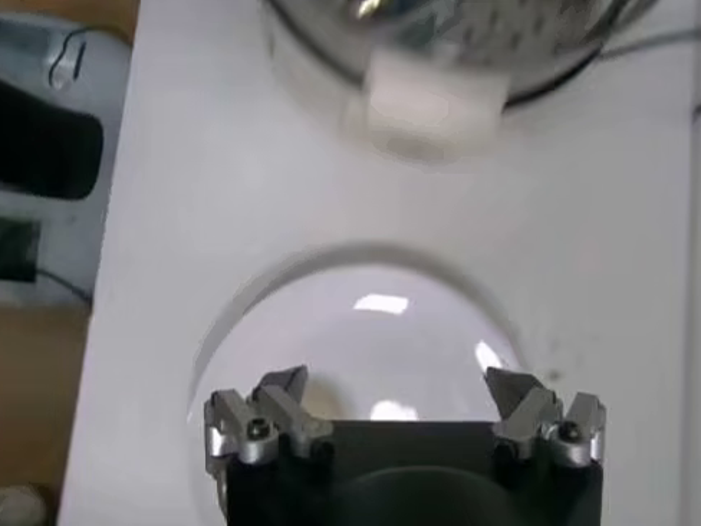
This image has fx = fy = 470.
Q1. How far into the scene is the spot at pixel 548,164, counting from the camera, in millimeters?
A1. 477

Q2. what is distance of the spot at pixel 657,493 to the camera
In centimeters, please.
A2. 45.9

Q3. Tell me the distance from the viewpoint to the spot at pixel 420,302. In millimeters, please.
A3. 433

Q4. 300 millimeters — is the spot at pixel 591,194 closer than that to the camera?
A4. no

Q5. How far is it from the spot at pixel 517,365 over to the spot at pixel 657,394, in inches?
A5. 6.4

